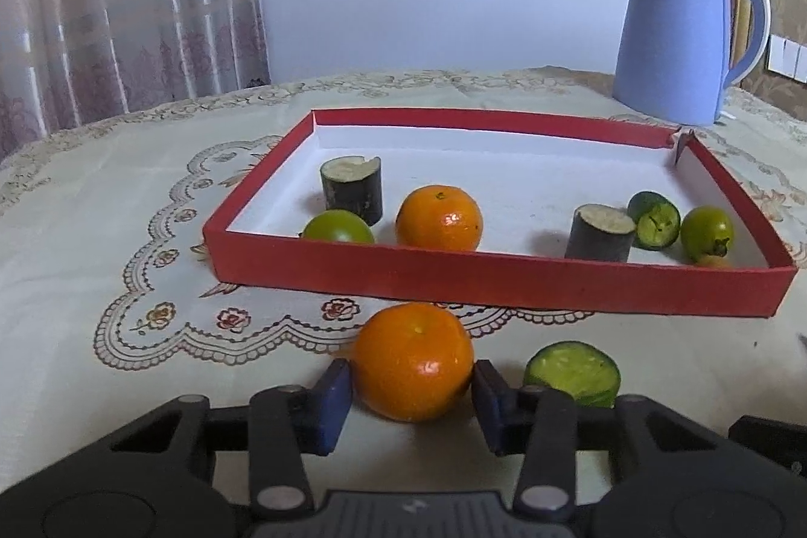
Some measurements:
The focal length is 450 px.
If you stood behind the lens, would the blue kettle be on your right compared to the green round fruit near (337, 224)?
yes
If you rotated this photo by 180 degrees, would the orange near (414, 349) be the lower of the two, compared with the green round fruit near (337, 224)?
no
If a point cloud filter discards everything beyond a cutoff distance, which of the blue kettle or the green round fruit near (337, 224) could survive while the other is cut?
the green round fruit
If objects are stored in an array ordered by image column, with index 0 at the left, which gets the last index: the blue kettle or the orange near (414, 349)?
the blue kettle
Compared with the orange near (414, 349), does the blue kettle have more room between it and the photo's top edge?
no
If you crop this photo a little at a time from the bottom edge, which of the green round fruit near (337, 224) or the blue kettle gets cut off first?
the green round fruit
